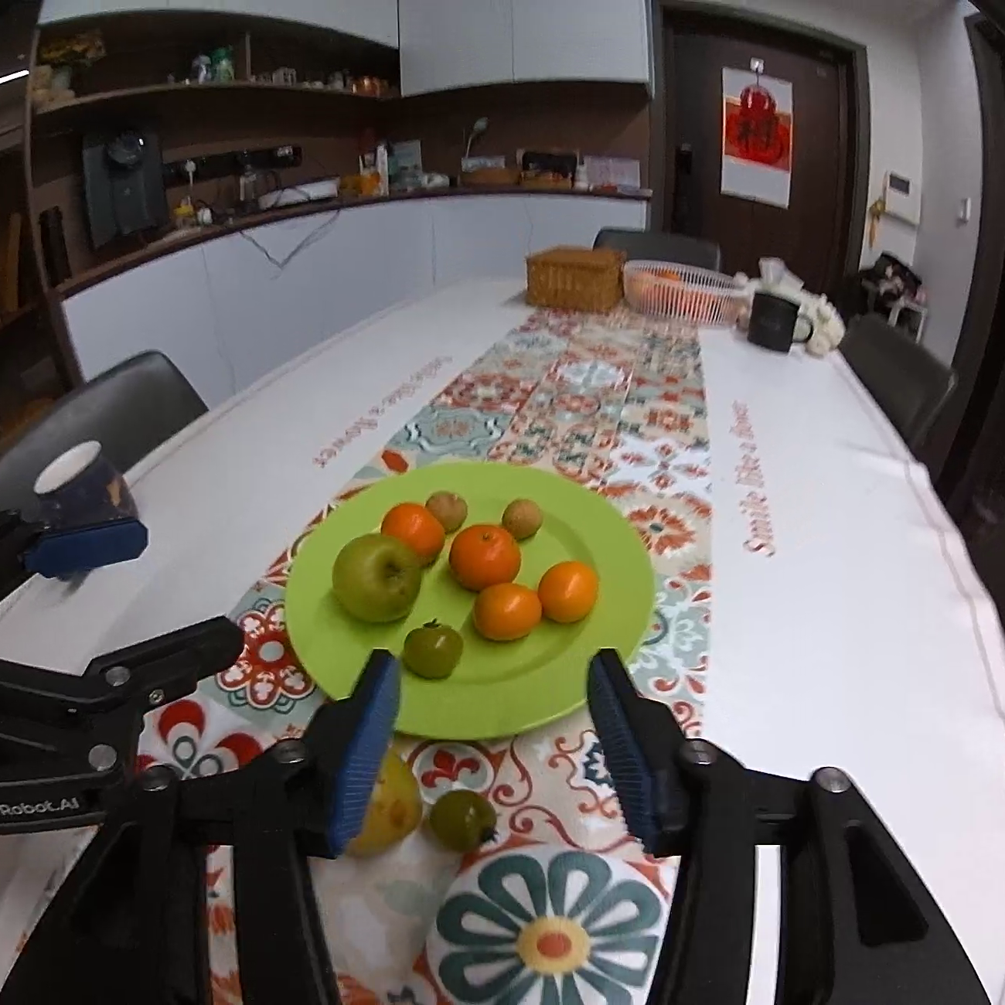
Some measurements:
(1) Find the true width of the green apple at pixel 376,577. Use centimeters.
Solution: 4.7 centimeters
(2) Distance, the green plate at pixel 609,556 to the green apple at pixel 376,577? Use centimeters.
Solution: 13.9 centimeters
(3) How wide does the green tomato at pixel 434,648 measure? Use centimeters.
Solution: 2.9 centimeters
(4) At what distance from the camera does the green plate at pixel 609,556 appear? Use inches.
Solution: 11.2 inches
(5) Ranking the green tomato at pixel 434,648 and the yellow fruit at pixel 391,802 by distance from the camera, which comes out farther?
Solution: the green tomato
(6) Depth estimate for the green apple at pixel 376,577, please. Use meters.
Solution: 0.239 meters
